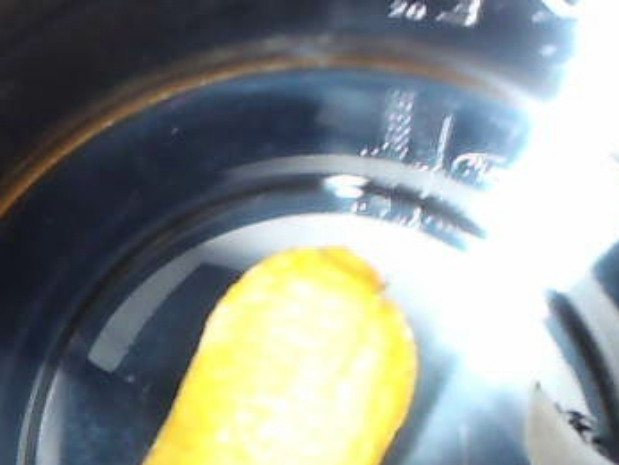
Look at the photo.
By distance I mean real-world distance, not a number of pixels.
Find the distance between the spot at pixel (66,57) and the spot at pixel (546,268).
~0.123 meters
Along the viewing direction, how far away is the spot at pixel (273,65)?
The depth is 0.187 meters.
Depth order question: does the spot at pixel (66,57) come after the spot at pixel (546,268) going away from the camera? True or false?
False.
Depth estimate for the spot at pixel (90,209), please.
Looks like 0.193 meters.
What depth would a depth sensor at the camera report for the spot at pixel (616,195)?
I'd say 0.184 meters.
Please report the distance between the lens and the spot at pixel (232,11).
It's about 0.172 meters away.
